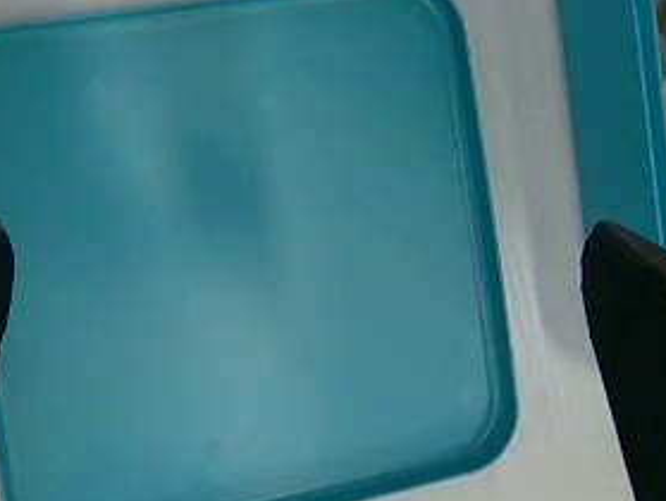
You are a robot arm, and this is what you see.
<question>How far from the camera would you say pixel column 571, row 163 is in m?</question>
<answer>0.365</answer>
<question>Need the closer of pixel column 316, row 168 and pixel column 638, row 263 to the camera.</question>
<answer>pixel column 638, row 263</answer>
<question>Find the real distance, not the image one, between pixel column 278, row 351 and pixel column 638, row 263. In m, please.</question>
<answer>0.228</answer>
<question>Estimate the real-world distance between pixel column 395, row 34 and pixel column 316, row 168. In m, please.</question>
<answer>0.057</answer>
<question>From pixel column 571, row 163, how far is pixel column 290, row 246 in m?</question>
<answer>0.116</answer>
